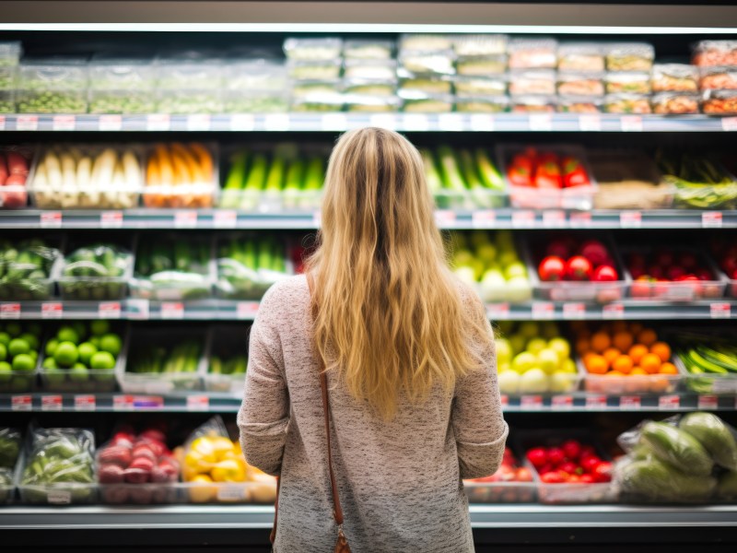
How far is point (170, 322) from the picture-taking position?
3434 mm

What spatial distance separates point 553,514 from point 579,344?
787 mm

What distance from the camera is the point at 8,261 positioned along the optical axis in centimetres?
299

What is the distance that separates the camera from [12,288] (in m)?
2.93

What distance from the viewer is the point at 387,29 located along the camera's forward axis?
280 cm

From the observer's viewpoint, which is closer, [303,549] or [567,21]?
[303,549]

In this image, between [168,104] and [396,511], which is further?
[168,104]

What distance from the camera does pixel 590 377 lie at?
9.85 ft

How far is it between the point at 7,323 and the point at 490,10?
2444 mm

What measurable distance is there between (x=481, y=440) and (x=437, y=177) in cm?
172

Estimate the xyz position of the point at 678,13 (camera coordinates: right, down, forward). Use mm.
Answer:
(1208, -1025, 2777)

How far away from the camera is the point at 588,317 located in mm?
2975

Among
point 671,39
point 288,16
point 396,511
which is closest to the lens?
point 396,511

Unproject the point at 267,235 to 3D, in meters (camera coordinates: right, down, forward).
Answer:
(-0.48, -0.19, 3.38)

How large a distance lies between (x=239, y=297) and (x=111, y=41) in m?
1.34

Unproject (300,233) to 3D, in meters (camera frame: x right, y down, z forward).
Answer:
(-0.33, -0.21, 3.43)

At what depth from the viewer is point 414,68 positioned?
300 centimetres

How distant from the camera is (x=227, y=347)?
3354 millimetres

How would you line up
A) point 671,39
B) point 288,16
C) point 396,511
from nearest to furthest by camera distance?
point 396,511, point 288,16, point 671,39

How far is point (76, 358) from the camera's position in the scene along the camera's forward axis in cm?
300

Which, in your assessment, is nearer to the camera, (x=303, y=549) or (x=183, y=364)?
(x=303, y=549)

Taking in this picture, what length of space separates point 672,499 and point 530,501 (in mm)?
570

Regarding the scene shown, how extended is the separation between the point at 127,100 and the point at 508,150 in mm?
1730
